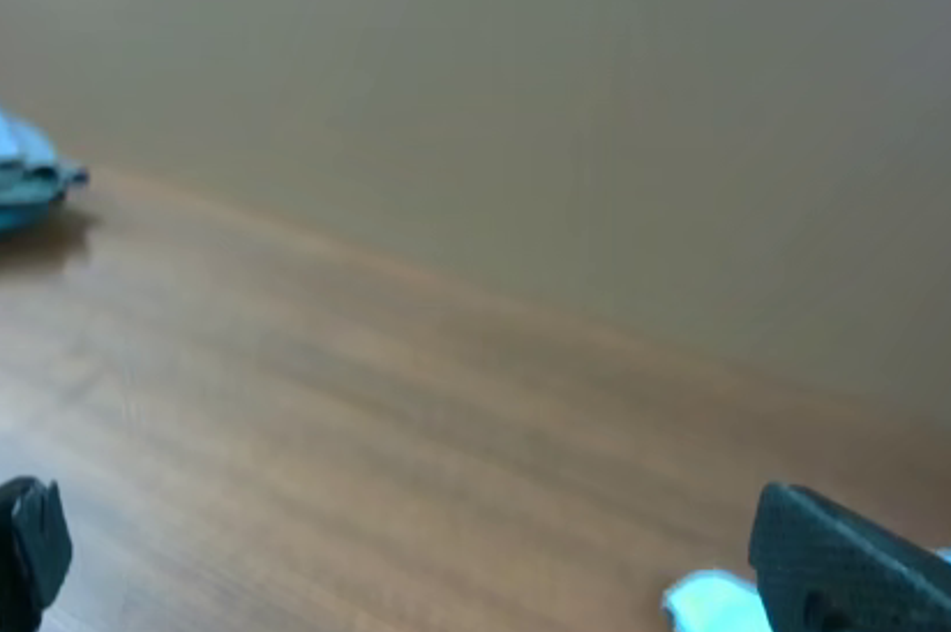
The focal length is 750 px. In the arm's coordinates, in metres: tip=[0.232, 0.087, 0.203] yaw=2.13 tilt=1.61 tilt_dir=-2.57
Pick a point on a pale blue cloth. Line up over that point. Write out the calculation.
Pale blue cloth: at (712, 603)
Spot straight below the gripper: below the picture
Offset right in the picture ≈ 0.169 m
Offset up in the picture ≈ 0.184 m
Picture right, in the arm's axes = (cos(yaw), sin(yaw)) = (cos(2.13), sin(2.13)) = (-0.531, 0.848)
Picture up, in the arm's axes = (-sin(yaw), cos(yaw)) = (-0.848, -0.531)
Move = offset right * picture right + offset up * picture up = 0.169 * (-0.531, 0.848) + 0.184 * (-0.848, -0.531) = (-0.246, 0.046) m
Goal = tip + move = (0.232, 0.087) + (-0.246, 0.046) = (-0.014, 0.133) m
Length of the move = sqrt((-0.246)^2 + 0.046^2) = 0.250 m
Lined up before the move (within 0.02 m)? 0.250 >= 0.02, so no
